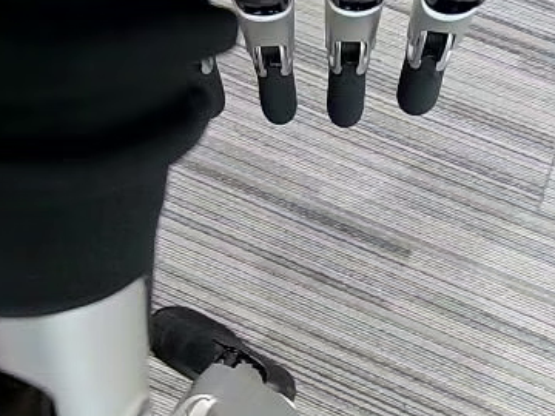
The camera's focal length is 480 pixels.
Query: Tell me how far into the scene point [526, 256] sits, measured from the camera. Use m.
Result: 0.550 m.
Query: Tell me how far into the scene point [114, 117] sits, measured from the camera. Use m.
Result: 0.064 m.
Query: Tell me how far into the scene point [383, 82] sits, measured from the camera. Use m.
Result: 0.622 m.
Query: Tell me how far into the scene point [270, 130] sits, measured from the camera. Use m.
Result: 0.608 m.
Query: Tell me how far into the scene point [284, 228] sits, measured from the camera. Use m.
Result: 0.571 m.
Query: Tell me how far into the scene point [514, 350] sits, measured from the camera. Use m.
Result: 0.520 m.
